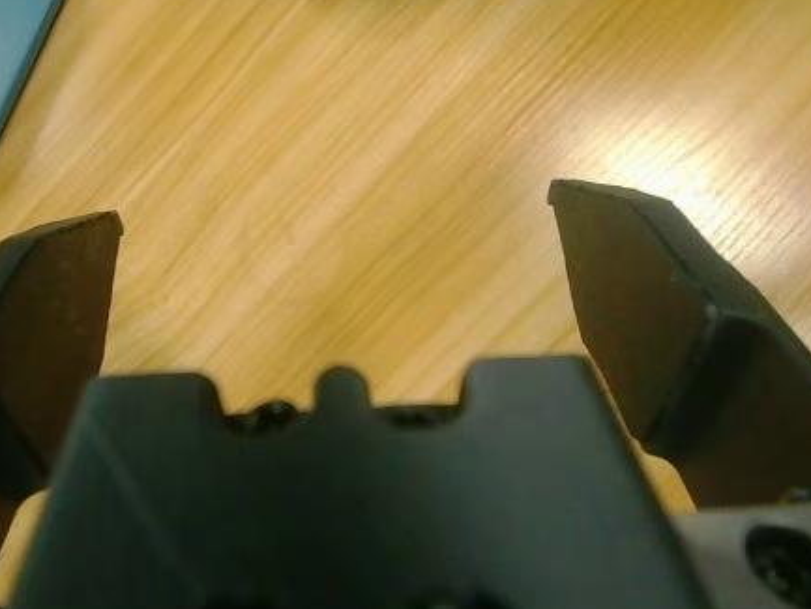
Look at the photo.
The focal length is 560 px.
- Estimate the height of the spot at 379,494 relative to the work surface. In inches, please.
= 8.9
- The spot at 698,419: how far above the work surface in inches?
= 7.3
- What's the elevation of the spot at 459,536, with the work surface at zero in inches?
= 9.0
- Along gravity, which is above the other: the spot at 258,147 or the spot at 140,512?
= spot at 140,512
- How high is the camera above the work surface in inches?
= 10.8
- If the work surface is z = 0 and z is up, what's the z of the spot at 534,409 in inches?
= 8.6
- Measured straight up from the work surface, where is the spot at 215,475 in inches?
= 8.9
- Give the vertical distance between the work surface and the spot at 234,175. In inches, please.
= 0.0
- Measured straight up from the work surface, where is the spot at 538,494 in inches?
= 8.9
